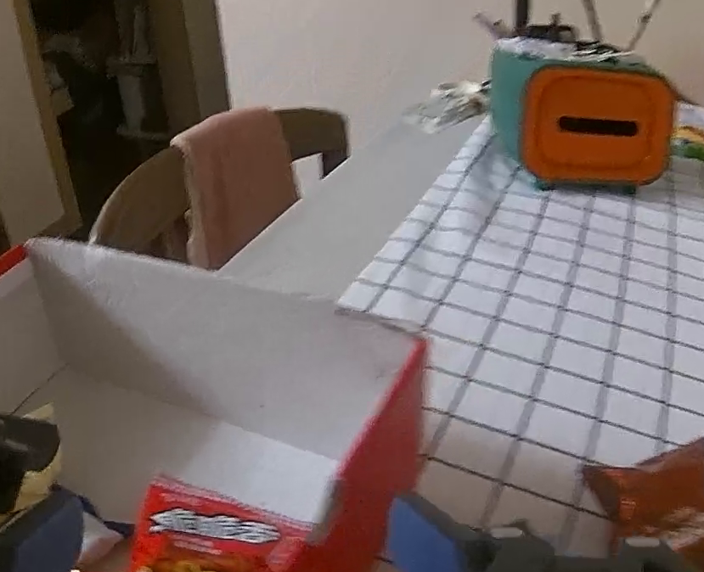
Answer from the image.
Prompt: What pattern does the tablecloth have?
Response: Dark grid lines on white

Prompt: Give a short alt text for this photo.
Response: Open box and snack packets by a dining table

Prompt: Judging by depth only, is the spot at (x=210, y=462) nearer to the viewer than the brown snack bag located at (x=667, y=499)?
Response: nope

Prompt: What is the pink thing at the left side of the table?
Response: It is a pink cloth draped over the back of a wooden chair.

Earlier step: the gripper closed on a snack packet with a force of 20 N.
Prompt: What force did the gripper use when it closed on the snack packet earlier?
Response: The gripper used a force of 20 N.

